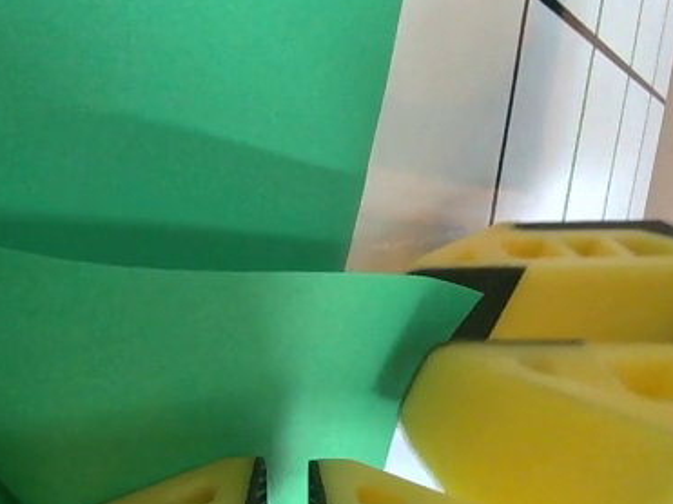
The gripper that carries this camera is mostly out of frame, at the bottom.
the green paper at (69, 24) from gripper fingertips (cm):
6
